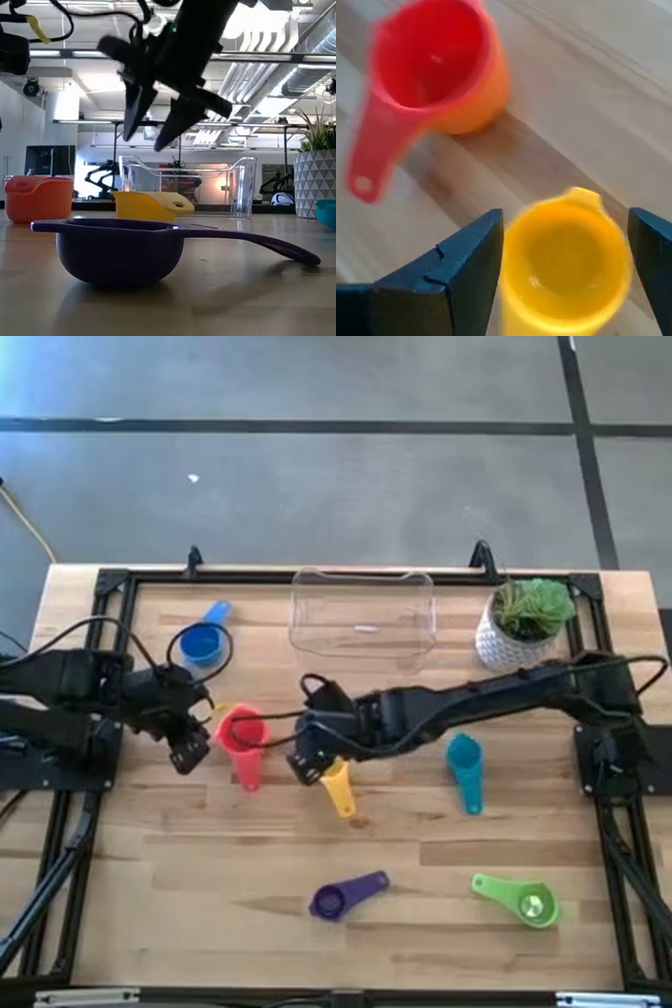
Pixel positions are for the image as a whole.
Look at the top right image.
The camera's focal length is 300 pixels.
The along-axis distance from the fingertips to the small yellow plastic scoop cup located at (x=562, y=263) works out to 67 mm.
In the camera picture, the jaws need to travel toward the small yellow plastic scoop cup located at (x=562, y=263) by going down.
